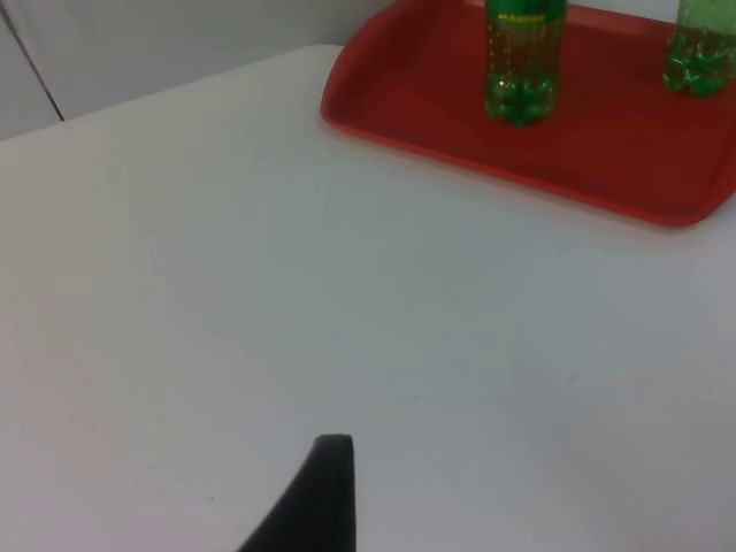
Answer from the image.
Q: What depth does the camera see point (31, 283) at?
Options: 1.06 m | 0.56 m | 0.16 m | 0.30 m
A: 0.56 m
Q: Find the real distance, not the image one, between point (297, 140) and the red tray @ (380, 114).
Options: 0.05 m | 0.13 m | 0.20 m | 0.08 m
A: 0.08 m
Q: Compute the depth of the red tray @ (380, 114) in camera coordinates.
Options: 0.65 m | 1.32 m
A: 0.65 m
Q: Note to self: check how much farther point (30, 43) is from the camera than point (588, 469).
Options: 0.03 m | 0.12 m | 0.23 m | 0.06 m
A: 0.23 m
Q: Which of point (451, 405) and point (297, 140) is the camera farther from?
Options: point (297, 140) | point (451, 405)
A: point (297, 140)
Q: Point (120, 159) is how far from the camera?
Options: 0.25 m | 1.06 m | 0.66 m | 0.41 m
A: 0.66 m
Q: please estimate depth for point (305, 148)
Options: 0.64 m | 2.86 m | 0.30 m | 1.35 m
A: 0.64 m
